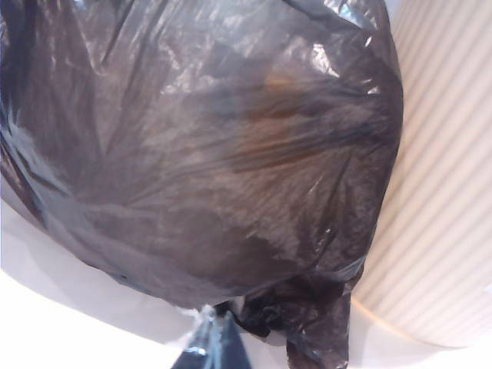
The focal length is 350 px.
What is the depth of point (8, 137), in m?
0.192
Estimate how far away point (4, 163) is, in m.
0.208
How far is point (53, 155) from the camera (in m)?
0.173
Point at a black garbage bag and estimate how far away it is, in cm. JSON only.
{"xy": [202, 146], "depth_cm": 16.7}
